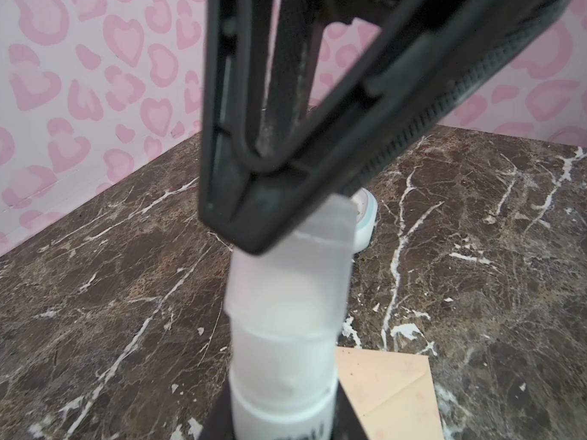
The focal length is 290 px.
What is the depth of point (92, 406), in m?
0.26
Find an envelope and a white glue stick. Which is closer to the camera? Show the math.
Envelope: pixel (387, 384), depth ~ 23.4 cm
White glue stick: pixel (279, 344), depth ~ 5.4 cm
Comparison: 5.4 < 23.4
Closer to the camera: white glue stick
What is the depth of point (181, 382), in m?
0.26
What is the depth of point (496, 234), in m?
0.33
